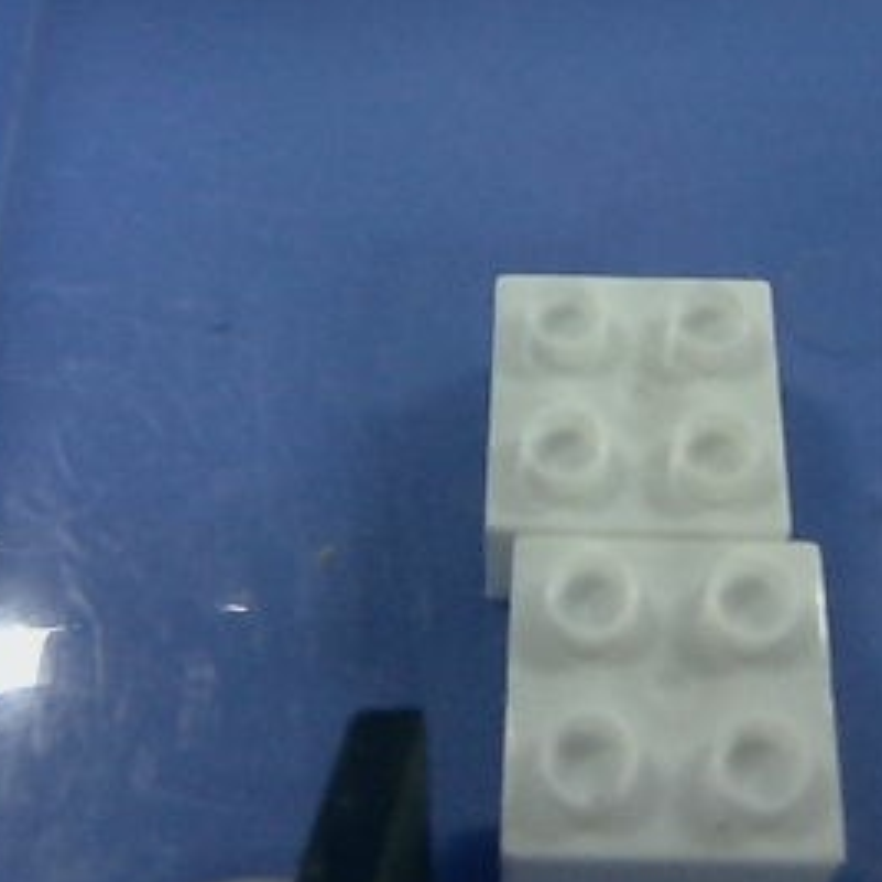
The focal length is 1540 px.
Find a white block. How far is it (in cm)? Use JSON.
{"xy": [668, 705], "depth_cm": 14.8}
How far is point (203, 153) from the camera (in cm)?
21.1
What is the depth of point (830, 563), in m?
0.180
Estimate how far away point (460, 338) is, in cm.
19.5
